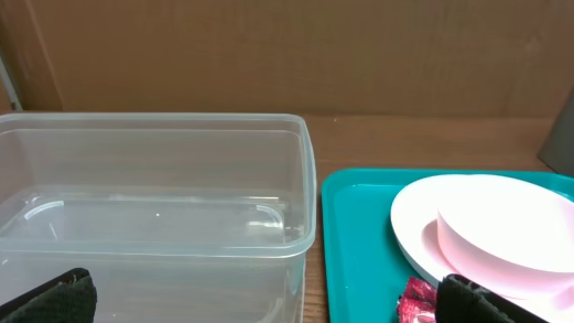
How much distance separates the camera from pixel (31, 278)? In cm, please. About 24.3 cm.
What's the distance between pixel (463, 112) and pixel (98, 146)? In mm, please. I'd say 555 mm.
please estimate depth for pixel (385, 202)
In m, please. Approximately 0.402 m.
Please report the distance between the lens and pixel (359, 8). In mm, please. 531 mm or so.
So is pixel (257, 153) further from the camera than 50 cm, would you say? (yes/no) no
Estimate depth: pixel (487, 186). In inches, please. 14.9 in.
